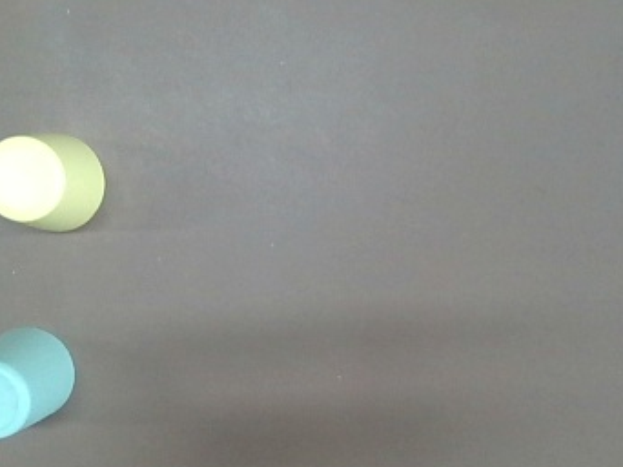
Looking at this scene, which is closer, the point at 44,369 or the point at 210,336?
the point at 44,369

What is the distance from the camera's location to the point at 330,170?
553mm

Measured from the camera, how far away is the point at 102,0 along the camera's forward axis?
53.6cm

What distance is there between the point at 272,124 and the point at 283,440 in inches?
9.84

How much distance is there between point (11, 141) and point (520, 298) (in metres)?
0.39

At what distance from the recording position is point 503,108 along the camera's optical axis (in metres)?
0.56

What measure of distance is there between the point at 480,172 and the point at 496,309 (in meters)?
0.11

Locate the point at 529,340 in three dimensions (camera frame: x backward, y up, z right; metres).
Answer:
(-0.569, -0.086, 0.173)

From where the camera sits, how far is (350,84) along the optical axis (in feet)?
1.81

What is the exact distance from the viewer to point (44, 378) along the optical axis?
493 mm

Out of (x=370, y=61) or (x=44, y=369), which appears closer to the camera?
(x=44, y=369)

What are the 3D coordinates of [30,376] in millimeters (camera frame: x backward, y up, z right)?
(-473, -100, -196)

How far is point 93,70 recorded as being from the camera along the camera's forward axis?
1.765 feet

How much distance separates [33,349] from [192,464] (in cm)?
15.7

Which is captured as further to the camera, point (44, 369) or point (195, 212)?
point (195, 212)

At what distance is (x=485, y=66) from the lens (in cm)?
55.8

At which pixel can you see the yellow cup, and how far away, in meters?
(39, 183), 0.457 meters

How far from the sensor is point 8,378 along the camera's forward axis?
457 mm
